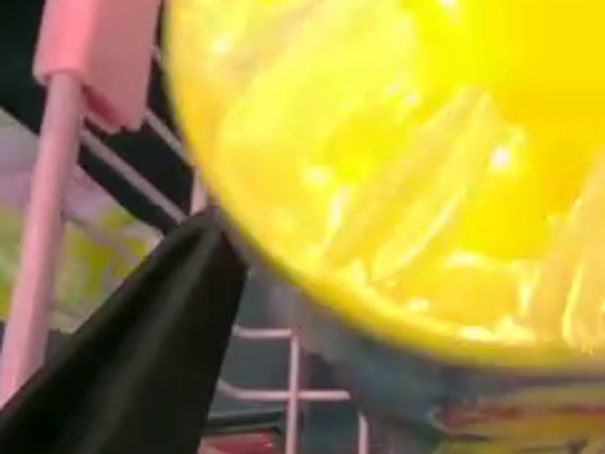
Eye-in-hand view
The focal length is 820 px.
The spot at column 596, row 339 lies at roughly 0.064 metres from the camera.
The spot at column 139, row 387 has a depth from the camera of 0.093 metres.
The spot at column 596, row 201 lies at roughly 0.067 metres from the camera.
Of the spot at column 259, row 209 and the spot at column 182, row 277, the one with the larger depth is the spot at column 182, row 277.
Measured point to point, the spot at column 259, row 209 and the spot at column 405, row 257 are 0.012 metres apart.
